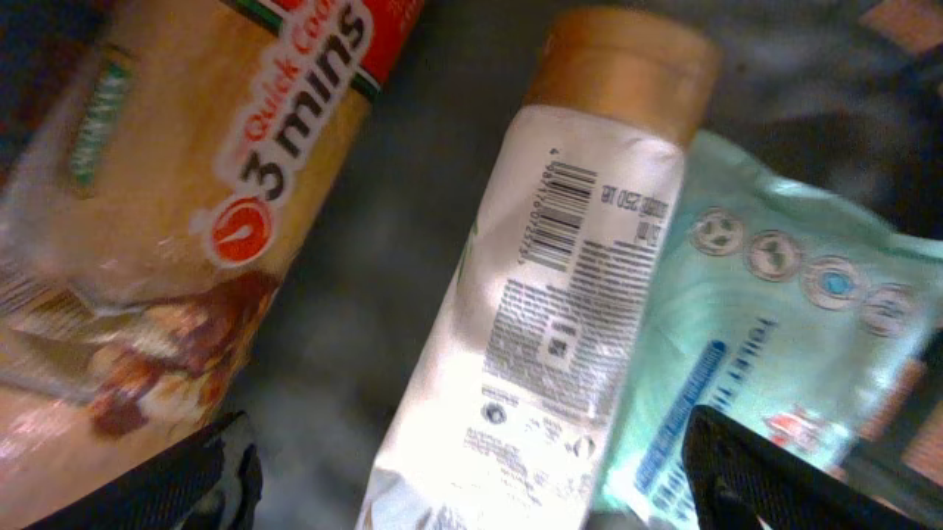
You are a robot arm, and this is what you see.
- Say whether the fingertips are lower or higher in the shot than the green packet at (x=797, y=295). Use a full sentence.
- In the shot, the fingertips appear lower than the green packet at (x=797, y=295).
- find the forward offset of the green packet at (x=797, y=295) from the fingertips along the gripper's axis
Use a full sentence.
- The forward distance from the fingertips along the gripper's axis to the green packet at (x=797, y=295) is 3.7 centimeters.
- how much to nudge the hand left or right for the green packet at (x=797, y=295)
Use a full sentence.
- Centering the tool tip on the green packet at (x=797, y=295) calls for a sideways translation of 8.5 centimeters to the right.
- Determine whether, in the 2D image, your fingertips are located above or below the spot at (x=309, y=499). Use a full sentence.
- The fingertips appear above the spot at (x=309, y=499) in the 2D image.
